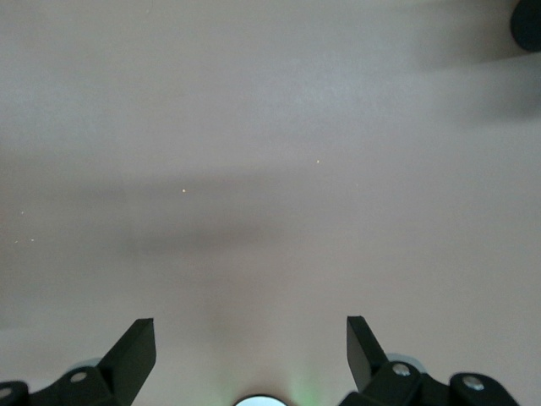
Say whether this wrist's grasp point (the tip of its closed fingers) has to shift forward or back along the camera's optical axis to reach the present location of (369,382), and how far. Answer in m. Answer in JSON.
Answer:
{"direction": "back", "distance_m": 0.056}

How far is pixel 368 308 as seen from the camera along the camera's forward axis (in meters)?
0.64

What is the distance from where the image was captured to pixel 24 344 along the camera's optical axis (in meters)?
0.68

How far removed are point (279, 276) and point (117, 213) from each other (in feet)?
1.07

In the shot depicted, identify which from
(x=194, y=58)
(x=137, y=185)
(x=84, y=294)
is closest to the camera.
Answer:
(x=194, y=58)

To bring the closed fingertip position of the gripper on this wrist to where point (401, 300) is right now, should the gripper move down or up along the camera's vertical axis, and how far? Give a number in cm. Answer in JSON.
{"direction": "down", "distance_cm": 12.7}

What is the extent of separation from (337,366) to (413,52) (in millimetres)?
606

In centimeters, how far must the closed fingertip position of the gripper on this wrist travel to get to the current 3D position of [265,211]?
43.8

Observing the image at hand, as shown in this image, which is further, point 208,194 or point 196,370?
point 196,370

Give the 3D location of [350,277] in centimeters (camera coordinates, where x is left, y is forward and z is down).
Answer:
(-14.9, 62.4, 13.9)

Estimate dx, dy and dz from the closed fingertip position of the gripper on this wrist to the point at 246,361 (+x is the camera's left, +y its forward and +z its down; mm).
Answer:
(43, 507, 264)

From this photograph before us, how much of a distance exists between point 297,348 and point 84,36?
690 mm

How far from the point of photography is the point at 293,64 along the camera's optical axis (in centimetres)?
54.3

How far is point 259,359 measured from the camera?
2.195 ft

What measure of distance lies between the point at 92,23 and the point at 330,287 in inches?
24.52

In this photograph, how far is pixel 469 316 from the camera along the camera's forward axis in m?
0.64

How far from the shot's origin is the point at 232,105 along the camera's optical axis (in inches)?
22.07

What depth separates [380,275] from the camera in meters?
0.62

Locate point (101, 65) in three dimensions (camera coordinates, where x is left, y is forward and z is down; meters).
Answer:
(0.292, 0.551, -0.236)

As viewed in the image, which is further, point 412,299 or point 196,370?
point 196,370

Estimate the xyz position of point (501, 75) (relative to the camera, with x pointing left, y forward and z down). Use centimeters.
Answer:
(-37.9, 53.6, -21.3)

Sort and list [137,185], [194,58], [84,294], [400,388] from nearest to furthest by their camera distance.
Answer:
[400,388] < [194,58] < [137,185] < [84,294]

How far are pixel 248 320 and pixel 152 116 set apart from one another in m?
0.42

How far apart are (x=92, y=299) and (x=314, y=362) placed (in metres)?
0.47

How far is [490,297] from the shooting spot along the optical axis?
0.62 metres

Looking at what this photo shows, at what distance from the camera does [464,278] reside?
61.8cm

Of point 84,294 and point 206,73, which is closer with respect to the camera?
point 206,73
